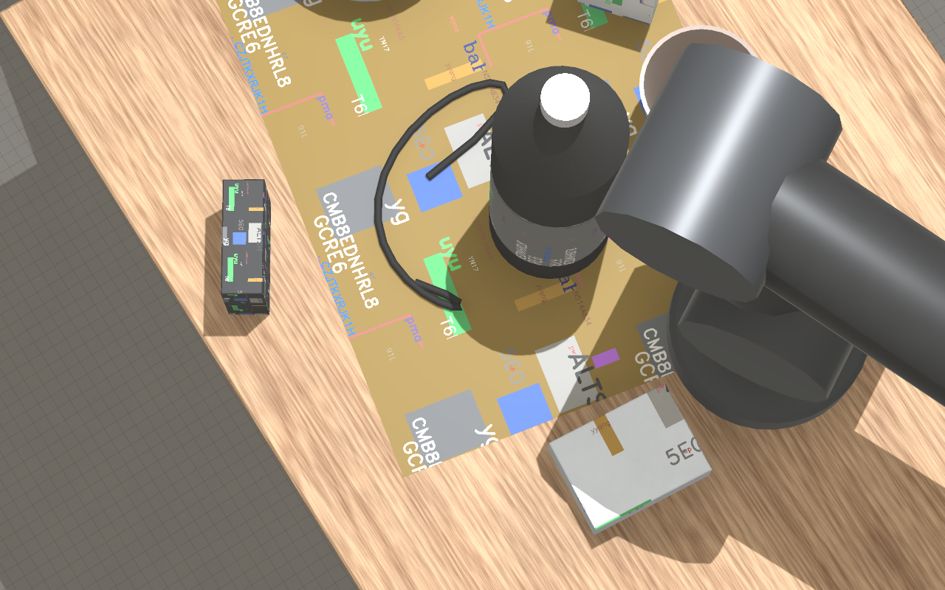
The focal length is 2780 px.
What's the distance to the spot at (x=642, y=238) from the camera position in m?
1.66
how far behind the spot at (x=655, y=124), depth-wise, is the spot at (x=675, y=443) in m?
0.28
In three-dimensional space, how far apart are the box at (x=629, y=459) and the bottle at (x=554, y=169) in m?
0.28
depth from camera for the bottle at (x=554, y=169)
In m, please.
1.75
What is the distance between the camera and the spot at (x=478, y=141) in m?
2.01
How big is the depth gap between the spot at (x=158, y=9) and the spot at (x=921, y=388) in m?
0.38
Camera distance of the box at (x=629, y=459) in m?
1.94
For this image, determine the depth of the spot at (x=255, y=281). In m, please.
1.92
